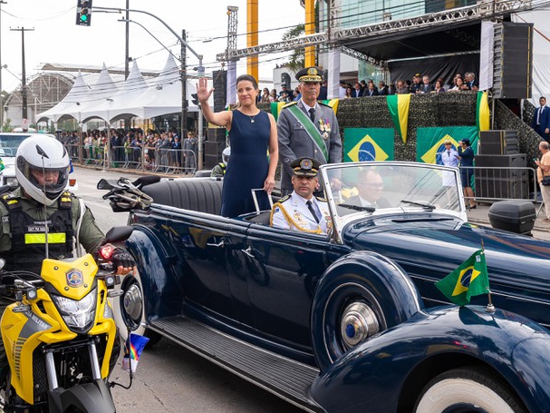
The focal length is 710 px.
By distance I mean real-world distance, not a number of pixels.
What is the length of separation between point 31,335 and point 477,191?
15.0 m

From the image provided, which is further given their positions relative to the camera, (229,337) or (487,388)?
(229,337)

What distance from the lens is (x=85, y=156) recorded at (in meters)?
39.7

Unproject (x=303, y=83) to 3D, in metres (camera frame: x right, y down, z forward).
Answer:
(0.26, -1.11, 6.39)

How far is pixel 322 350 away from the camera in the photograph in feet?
14.4

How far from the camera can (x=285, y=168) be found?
6026mm

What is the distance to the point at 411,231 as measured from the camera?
4529mm

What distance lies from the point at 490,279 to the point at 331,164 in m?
1.44

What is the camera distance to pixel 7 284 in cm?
351

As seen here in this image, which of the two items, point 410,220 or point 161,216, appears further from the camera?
point 161,216

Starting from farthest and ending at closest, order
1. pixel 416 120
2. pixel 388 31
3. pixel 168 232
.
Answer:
pixel 388 31, pixel 416 120, pixel 168 232

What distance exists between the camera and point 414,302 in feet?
12.7

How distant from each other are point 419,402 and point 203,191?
424cm

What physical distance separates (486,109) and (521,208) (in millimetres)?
14209

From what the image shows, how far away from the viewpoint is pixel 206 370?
5767mm

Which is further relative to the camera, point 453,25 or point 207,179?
point 453,25

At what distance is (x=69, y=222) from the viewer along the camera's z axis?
4.21 m

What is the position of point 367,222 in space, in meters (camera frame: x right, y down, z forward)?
(0.61, 0.11, 4.66)

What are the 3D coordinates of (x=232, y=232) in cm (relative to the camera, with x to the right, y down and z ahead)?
(-32, 20, 533)

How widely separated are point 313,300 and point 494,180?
43.6 feet

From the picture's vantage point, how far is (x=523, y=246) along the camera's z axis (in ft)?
13.8

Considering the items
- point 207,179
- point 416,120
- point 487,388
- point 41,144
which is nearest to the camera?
point 487,388

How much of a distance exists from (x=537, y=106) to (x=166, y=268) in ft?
56.9
